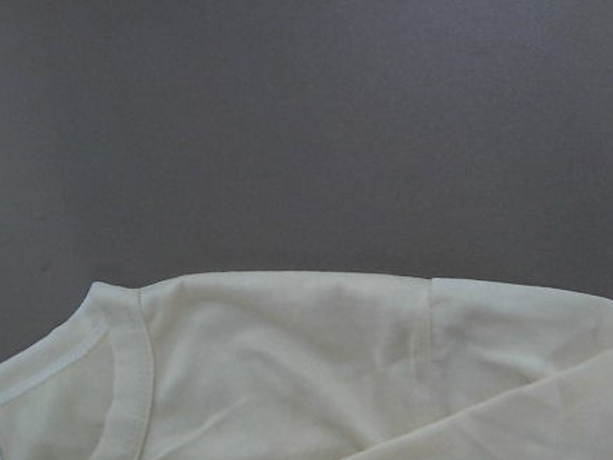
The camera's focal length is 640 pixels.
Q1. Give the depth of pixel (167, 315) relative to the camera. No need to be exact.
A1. 26 cm.

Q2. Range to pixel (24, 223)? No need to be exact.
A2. 28 cm.

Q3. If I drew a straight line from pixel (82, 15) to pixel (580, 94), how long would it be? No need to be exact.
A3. 21 cm.

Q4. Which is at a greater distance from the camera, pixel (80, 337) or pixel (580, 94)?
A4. Pixel (80, 337).

